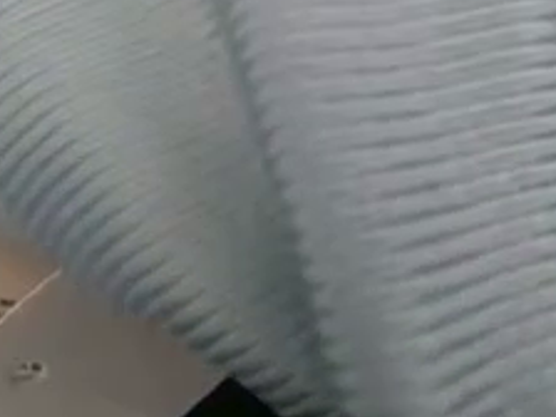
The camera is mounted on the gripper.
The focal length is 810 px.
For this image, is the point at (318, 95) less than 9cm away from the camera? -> Yes.
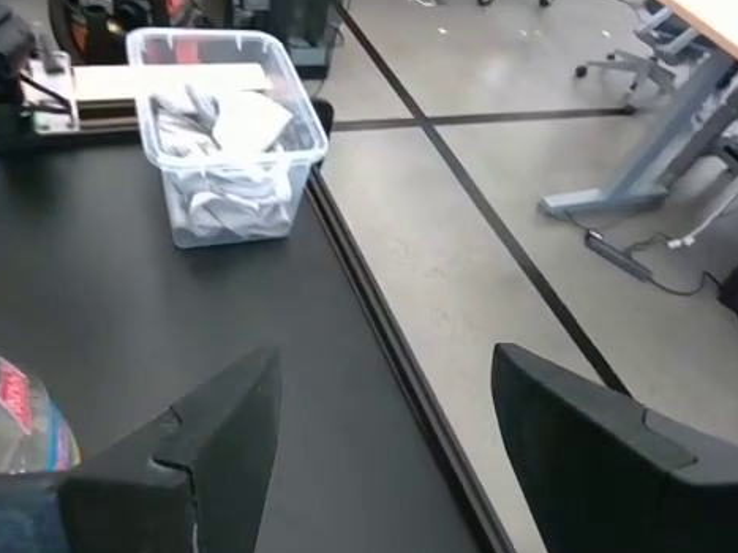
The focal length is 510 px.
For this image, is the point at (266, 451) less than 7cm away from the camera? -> No.
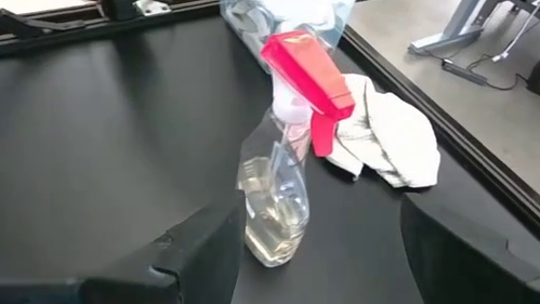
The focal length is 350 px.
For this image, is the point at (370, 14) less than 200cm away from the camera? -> No.
